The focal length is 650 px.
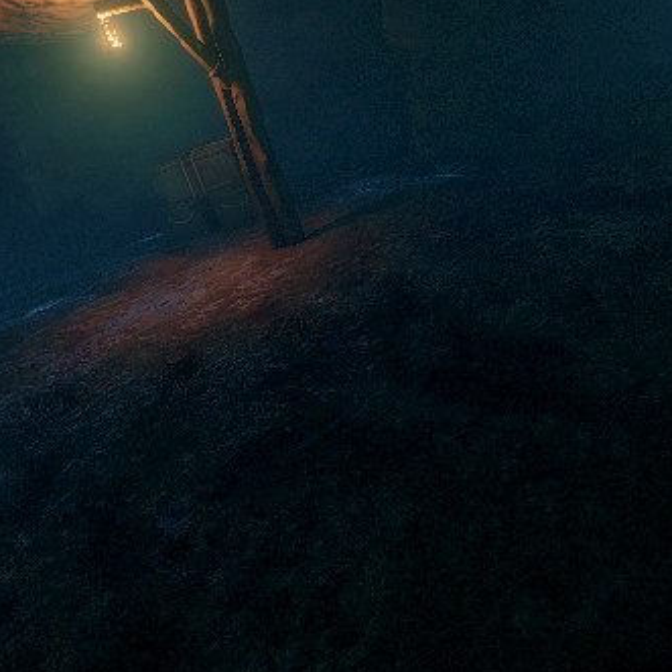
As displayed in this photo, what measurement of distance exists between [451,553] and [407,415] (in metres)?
1.42

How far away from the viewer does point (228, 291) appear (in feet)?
28.5

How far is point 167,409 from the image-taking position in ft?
18.4

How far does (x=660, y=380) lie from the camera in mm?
4108

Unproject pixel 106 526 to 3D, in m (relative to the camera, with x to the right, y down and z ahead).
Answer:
(-1.56, 1.29, 4.30)

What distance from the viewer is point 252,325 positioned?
728 cm

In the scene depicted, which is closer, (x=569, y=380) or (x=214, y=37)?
(x=569, y=380)

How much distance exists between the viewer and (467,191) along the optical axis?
975cm

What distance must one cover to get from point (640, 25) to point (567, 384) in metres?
12.6

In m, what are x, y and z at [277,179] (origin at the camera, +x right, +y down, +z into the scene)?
(-0.93, -2.39, 9.74)

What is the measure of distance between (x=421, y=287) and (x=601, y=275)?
67.2 inches

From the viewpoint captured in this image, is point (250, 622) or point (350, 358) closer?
point (250, 622)

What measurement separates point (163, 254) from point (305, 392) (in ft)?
26.5

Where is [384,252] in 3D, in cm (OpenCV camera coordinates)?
(55, -104, 813)

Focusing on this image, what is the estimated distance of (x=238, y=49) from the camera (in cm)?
901

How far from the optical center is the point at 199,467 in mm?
4583

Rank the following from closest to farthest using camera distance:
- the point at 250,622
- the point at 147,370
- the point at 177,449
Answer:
the point at 250,622
the point at 177,449
the point at 147,370

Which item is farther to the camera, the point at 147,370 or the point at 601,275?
the point at 147,370

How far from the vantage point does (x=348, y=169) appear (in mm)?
15111

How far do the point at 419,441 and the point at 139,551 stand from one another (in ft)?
6.10

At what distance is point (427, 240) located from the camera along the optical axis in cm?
788

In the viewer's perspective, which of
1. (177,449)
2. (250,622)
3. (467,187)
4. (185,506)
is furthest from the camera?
(467,187)

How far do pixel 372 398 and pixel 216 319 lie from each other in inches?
134
